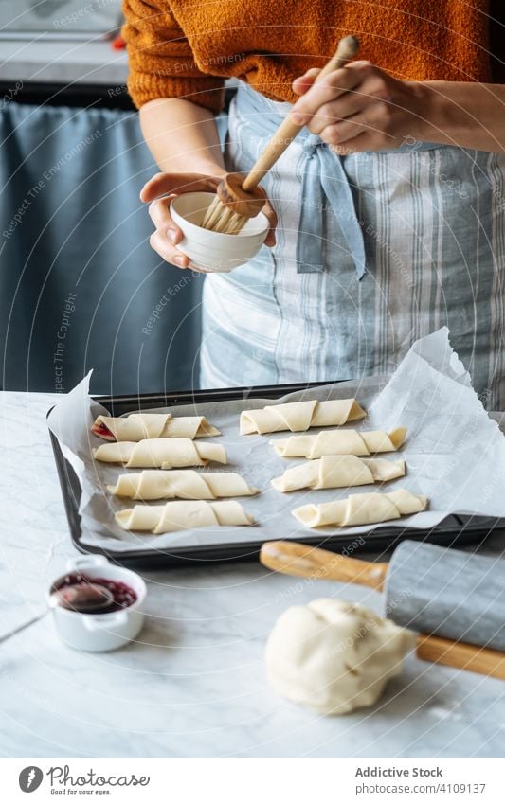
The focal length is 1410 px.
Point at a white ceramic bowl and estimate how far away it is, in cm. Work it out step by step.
Pixel: (215, 241)
Edges: (171, 212), (254, 255)
Size in the image = √((254 − 171)² + (255 − 212)²) = 93 px
True size ≈ 9.2 cm
Distance = focal length × true size ÷ size in the image = 1410 × 9.2 ÷ 93 = 139.5 cm
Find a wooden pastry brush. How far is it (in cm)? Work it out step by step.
Pixel: (247, 189)
Edges: (213, 231), (353, 36)
Size in the image = √((353 − 213)² + (231 − 36)²) = 240 px
True size ≈ 23.2 cm
Distance = focal length × true size ÷ size in the image = 1410 × 23.2 ÷ 240 = 136.3 cm
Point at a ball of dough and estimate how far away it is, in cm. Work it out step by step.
Pixel: (334, 654)
Edges: (266, 658), (412, 645)
Size in the image = √((412 − 266)² + (658 − 645)²) = 147 px
True size ≈ 11.5 cm
Distance = focal length × true size ÷ size in the image = 1410 × 11.5 ÷ 147 = 110.3 cm
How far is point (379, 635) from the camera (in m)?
1.123
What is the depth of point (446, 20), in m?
1.458
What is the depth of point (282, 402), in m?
1.534
